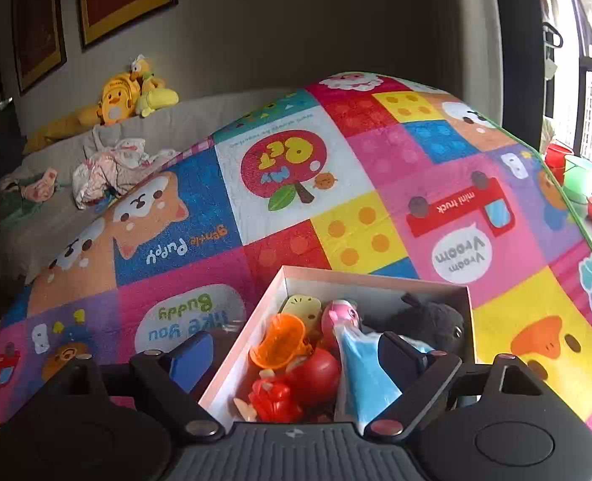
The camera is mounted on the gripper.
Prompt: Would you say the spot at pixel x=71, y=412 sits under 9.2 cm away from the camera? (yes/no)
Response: Yes.

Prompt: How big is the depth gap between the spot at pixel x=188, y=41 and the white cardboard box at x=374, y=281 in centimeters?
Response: 85.5 cm.

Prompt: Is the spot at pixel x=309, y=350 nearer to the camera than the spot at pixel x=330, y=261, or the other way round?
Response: The spot at pixel x=309, y=350.

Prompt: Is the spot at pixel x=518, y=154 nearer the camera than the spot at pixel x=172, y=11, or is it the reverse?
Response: The spot at pixel x=518, y=154.

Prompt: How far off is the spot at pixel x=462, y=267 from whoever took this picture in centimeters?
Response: 36.9 cm.

